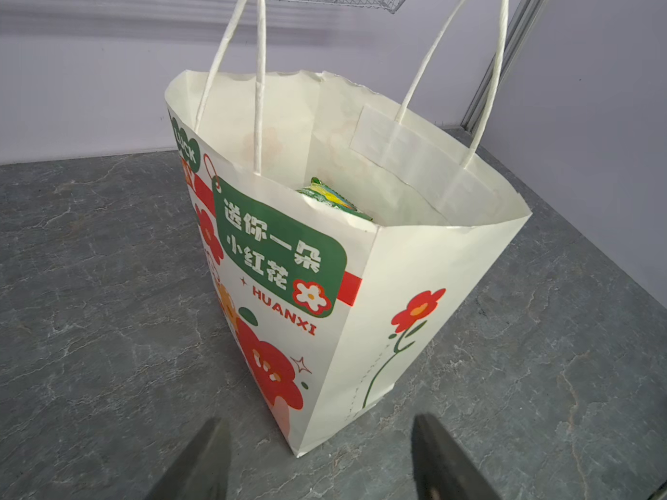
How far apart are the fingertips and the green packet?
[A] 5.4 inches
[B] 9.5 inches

B

